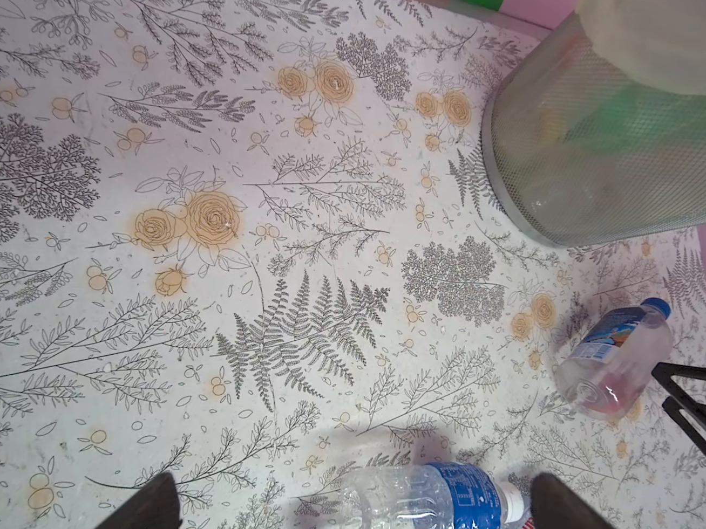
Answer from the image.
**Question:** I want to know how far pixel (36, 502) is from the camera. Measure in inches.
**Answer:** I'd estimate 8.8 inches.

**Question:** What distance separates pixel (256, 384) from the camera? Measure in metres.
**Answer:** Close to 0.281 metres.

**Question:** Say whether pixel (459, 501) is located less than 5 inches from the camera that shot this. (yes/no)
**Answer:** No

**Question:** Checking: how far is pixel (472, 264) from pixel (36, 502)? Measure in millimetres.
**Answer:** ~383 millimetres

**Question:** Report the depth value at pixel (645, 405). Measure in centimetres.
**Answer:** The depth is 44.6 centimetres.

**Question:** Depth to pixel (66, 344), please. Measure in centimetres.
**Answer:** Approximately 24.3 centimetres.

